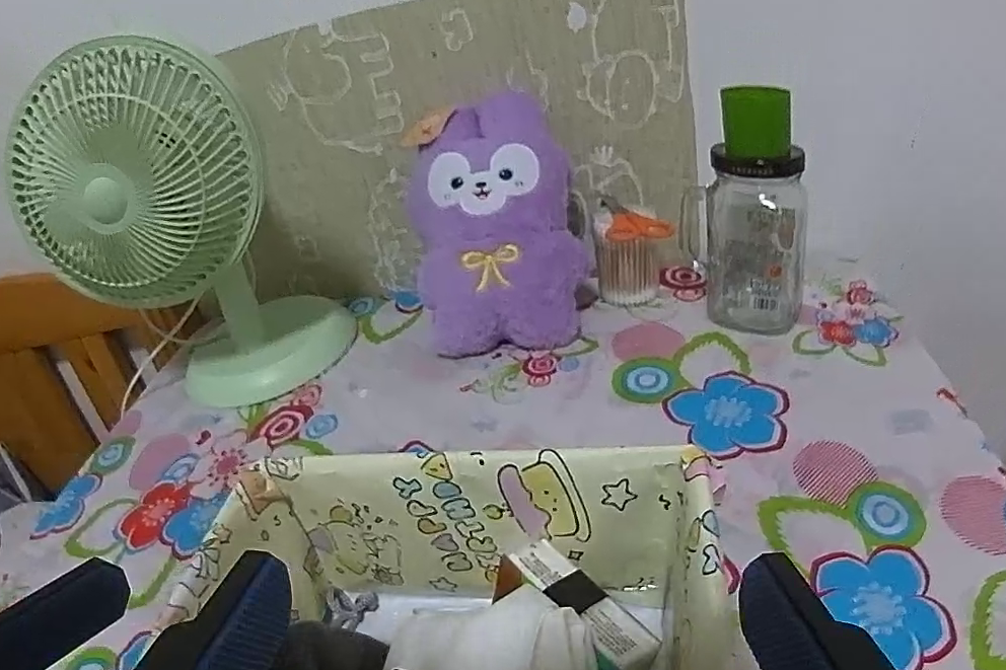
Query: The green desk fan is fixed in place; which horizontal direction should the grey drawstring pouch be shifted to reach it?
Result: left
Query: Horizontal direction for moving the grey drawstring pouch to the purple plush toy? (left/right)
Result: right
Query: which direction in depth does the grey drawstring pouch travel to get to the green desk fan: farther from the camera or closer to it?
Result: farther
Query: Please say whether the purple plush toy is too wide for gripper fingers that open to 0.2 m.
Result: no
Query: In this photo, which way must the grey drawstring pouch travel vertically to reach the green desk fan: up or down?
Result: up
